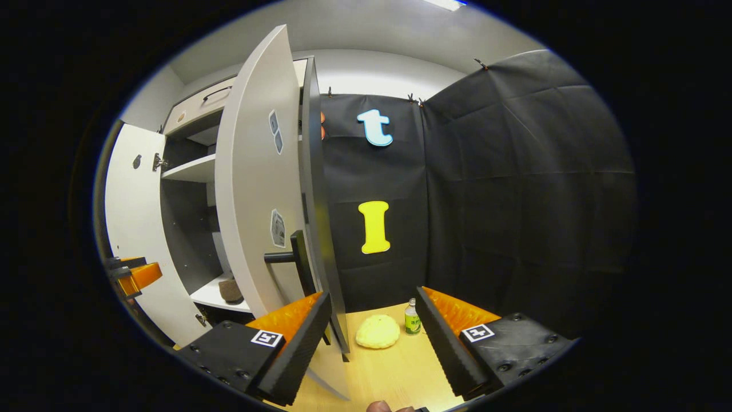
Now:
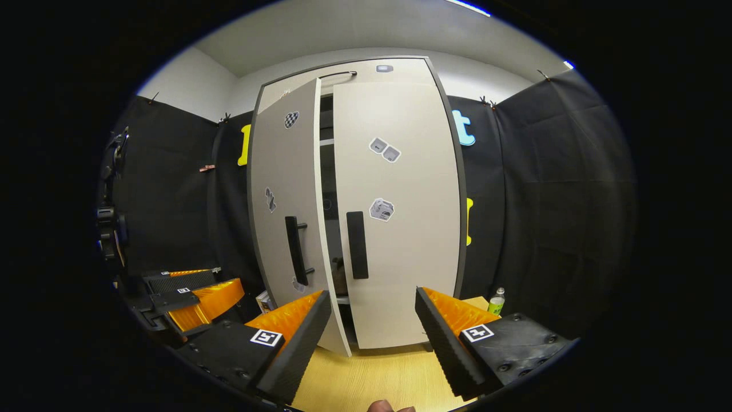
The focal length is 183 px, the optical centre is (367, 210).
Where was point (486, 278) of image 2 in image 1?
[416, 283]
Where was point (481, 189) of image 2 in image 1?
[398, 191]
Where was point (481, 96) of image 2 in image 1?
[409, 94]
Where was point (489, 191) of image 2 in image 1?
[409, 192]
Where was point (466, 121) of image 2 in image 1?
[385, 120]
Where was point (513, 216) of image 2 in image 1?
[438, 216]
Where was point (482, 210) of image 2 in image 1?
[402, 213]
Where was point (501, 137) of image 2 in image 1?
[425, 134]
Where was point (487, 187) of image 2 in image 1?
[406, 188]
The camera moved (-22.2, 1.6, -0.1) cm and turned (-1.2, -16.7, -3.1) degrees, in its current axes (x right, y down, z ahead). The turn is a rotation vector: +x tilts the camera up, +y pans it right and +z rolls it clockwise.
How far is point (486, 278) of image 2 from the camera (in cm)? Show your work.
Match in image 1: (416, 283)
Lens distortion: too large to triangulate
Depth ≈ 101.9 cm
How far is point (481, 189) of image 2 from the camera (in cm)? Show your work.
Match in image 1: (398, 191)
Lens distortion: too large to triangulate
Depth ≈ 100.8 cm
